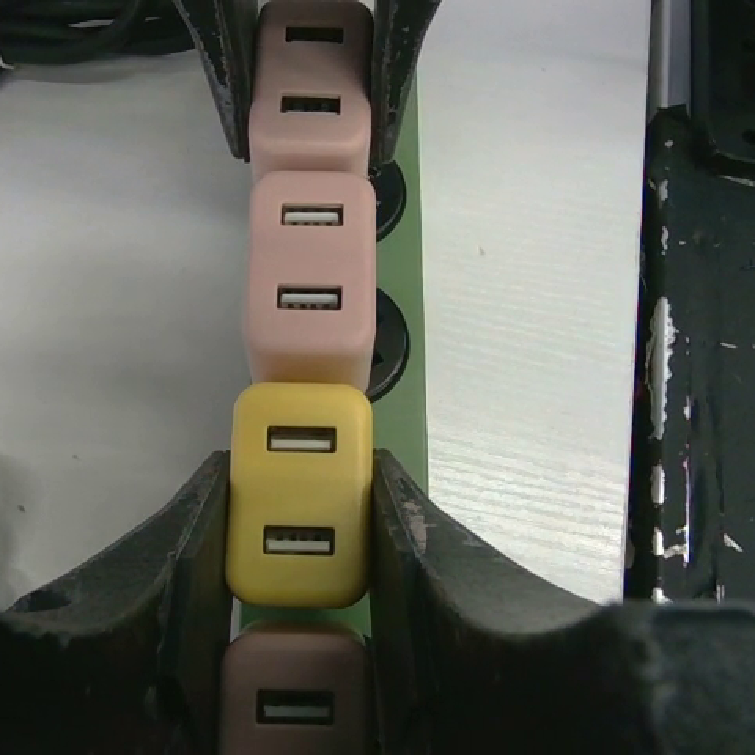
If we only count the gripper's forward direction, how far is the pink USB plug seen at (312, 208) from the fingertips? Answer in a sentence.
Along where the gripper points, the separation between its tips and the pink USB plug seen at (312, 208) is 3.4 cm.
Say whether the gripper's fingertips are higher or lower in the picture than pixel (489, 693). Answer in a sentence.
In the picture, the gripper's fingertips appear higher than pixel (489, 693).
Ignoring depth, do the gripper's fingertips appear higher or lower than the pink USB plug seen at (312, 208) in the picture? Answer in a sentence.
The gripper's fingertips are lower in the picture.
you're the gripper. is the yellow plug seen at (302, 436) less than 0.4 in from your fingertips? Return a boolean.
false
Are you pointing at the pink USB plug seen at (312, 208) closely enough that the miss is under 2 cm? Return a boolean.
false
